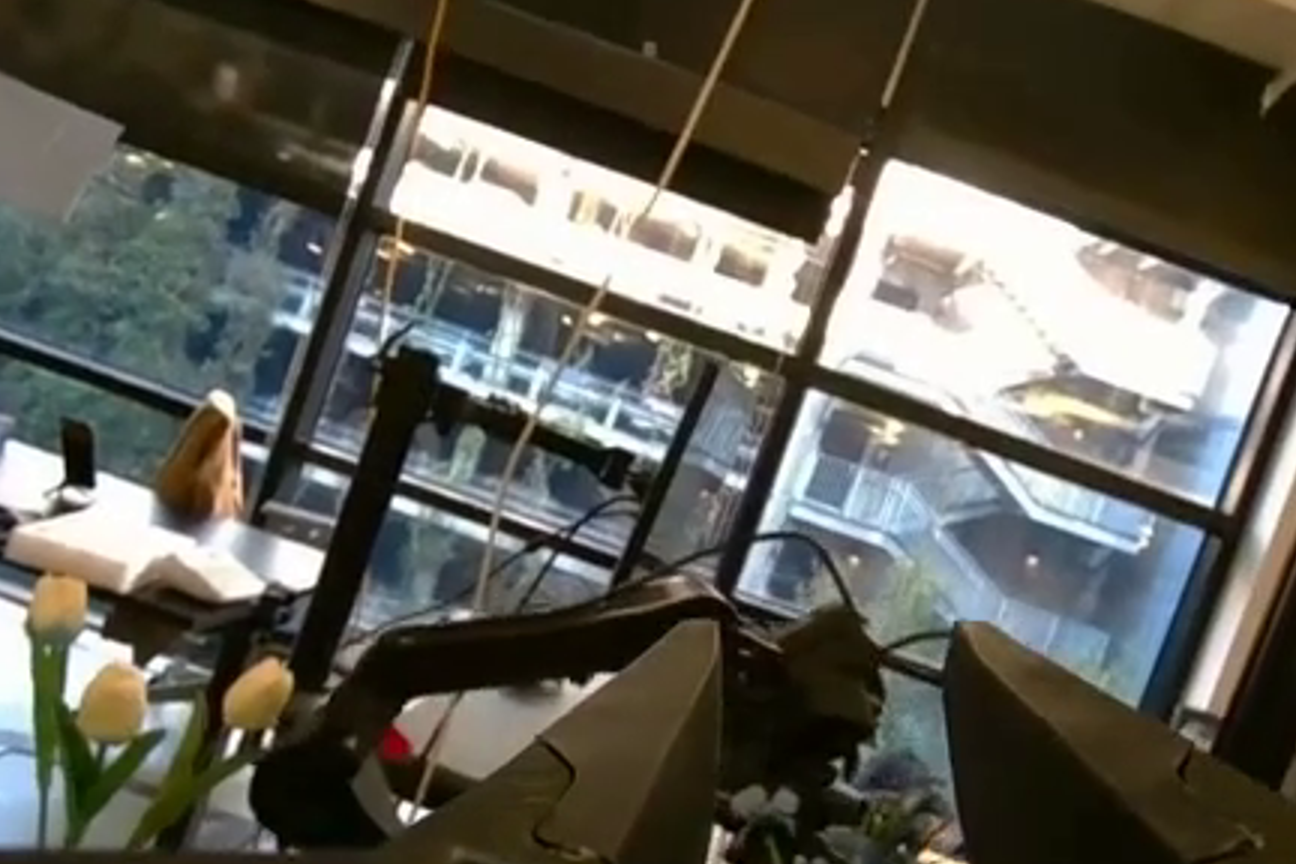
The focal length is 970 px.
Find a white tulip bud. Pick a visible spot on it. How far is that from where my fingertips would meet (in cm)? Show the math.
Where the fingertips would meet: pixel (837, 668), depth ≈ 11.0 cm
White tulip bud: pixel (115, 700), depth ≈ 51.8 cm
Ahead = object depth - fingertip depth = 51.8 - 11.0 = 40.8 cm
Right of the fingertips ≈ -35.0 cm
Down from the fingertips ≈ 8.9 cm
Straight-line distance = √(ahead² + right² + down²) = √(40.8² + (-35.0)² + 8.9²) = 54.5 cm
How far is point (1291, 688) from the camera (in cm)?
58.3
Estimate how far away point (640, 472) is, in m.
1.305
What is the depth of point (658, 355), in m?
3.495
